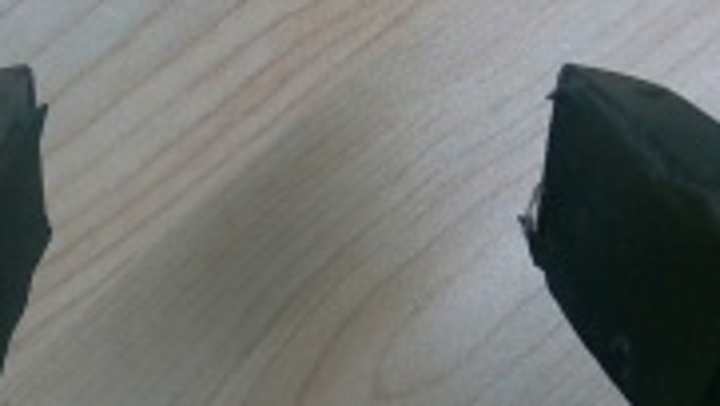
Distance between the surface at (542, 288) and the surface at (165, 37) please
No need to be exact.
~78 mm.
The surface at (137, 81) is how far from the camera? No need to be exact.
~145 mm.
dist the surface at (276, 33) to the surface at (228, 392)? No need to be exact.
~62 mm.
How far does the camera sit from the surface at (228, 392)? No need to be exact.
~149 mm.
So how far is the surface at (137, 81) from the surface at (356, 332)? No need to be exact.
~57 mm.
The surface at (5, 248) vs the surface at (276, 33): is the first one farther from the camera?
Nope.
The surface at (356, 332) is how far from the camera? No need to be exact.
~151 mm.
